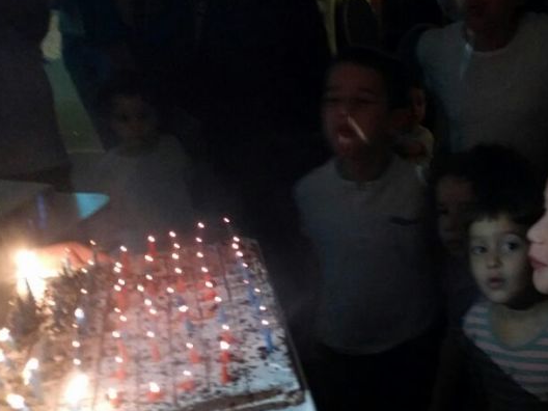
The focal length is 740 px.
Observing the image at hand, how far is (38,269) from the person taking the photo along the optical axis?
1445 mm

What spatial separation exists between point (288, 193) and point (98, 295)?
0.64 metres

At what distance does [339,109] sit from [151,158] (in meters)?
0.46

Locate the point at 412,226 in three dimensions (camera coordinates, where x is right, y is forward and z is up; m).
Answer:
(0.33, 1.77, -0.05)

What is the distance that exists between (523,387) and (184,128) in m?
1.00

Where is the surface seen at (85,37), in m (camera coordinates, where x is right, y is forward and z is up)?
(-0.36, 1.56, 0.32)

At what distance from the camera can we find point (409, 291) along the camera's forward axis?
178 centimetres

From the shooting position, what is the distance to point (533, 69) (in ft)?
6.01

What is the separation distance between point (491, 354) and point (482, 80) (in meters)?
0.75

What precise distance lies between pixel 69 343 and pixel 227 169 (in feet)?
2.26

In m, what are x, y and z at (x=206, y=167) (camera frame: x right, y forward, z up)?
(-0.16, 1.88, 0.09)

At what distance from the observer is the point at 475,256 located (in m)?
1.51

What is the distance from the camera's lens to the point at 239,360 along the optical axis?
3.88 feet

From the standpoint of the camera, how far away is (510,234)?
147cm

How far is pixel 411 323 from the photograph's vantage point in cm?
179

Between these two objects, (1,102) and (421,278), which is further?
(421,278)

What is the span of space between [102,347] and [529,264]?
2.70 ft

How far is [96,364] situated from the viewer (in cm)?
124

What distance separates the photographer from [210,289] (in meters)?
1.46
